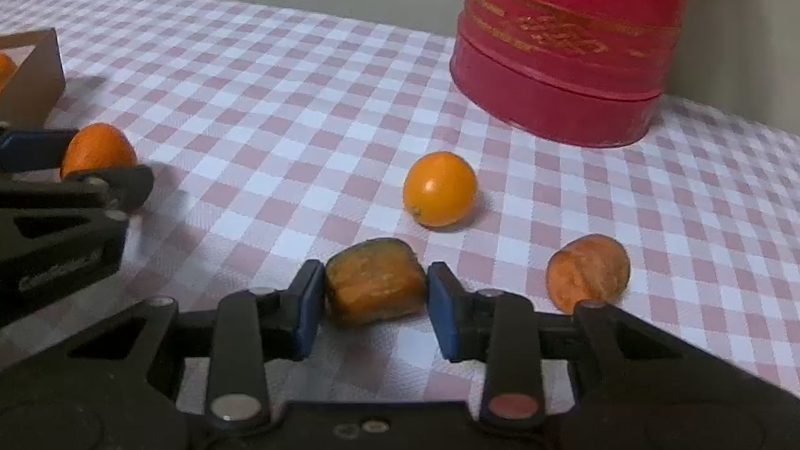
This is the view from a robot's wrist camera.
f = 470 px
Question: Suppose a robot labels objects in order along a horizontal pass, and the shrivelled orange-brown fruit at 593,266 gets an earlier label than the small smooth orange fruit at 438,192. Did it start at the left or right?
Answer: right

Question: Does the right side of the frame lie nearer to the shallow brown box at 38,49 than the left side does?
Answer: no

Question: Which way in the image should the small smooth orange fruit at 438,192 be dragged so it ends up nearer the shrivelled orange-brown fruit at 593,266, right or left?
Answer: right

